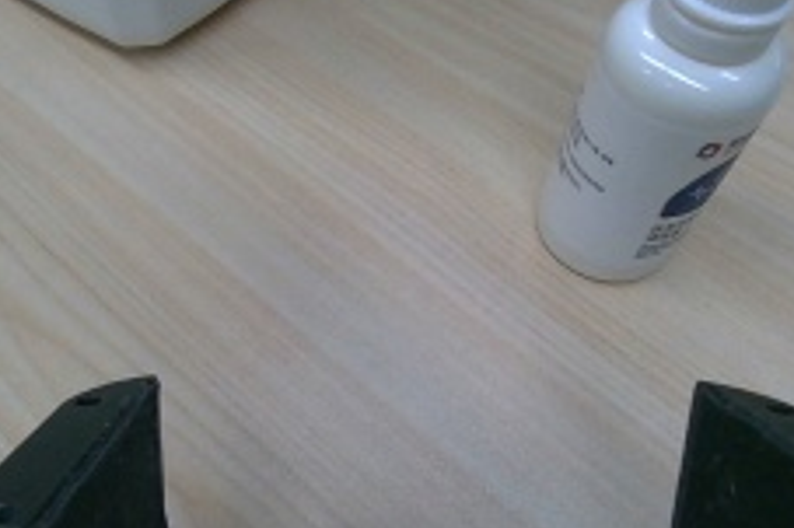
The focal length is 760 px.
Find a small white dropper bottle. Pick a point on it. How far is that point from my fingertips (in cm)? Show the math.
Where the fingertips would meet: at (405, 411), depth ≈ 11.2 cm
Small white dropper bottle: at (662, 141), depth ≈ 12.9 cm
Ahead = object depth - fingertip depth = 12.9 - 11.2 = 1.7 cm
Right of the fingertips ≈ 4.5 cm
Down from the fingertips ≈ -4.5 cm
Straight-line distance = √(ahead² + right² + down²) = √(1.7² + 4.5² + (-4.5)²) = 6.6 cm
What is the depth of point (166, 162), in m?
0.175
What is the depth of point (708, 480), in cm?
9.1
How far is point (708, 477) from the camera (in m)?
0.091
